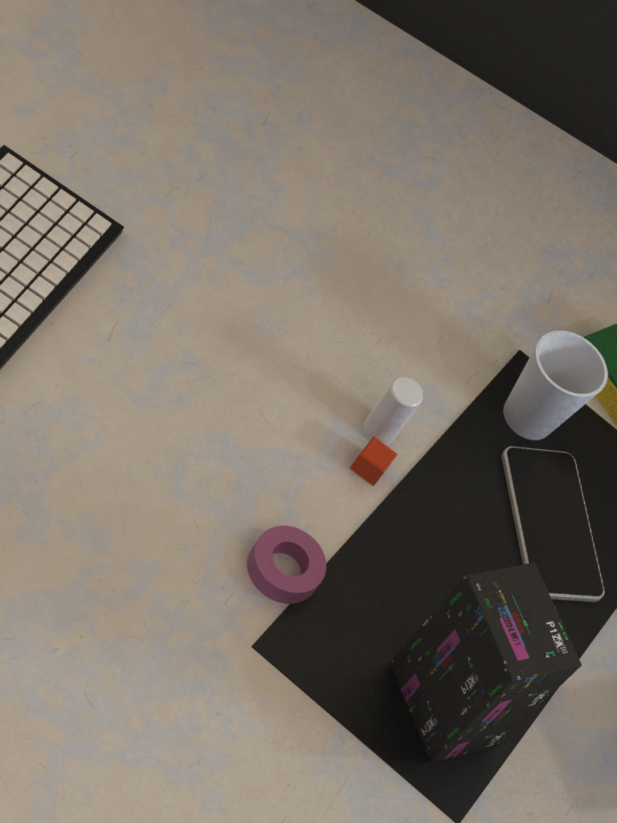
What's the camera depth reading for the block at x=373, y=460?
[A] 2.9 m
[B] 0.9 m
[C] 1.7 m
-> [C]
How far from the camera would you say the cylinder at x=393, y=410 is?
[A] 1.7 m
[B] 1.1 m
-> [A]
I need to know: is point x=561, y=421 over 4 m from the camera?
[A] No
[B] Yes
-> [A]
